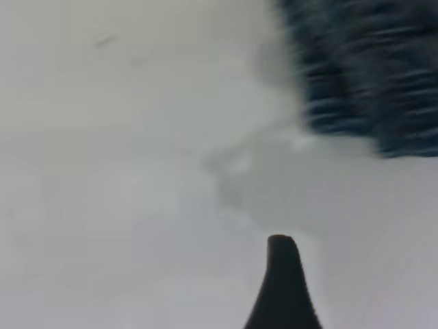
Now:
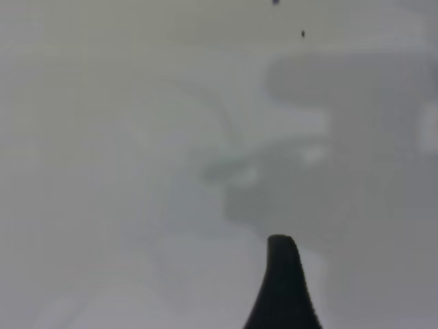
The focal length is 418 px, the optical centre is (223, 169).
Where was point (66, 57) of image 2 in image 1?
out of view
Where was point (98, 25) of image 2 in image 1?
out of view
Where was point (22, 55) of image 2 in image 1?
out of view
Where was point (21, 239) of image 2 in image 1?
out of view
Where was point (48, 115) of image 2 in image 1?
out of view
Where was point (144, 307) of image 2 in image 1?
out of view
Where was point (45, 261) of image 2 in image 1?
out of view
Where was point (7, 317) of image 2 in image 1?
out of view
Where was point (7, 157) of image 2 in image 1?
out of view
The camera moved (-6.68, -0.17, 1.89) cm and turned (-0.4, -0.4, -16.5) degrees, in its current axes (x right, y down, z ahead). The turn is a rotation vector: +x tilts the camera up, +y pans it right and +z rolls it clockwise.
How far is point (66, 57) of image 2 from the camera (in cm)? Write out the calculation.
Same point in image 1: out of view, so can't triangulate
Depth ≈ 25.2 cm
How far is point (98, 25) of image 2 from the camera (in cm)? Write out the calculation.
Same point in image 1: out of view, so can't triangulate
Depth ≈ 25.3 cm
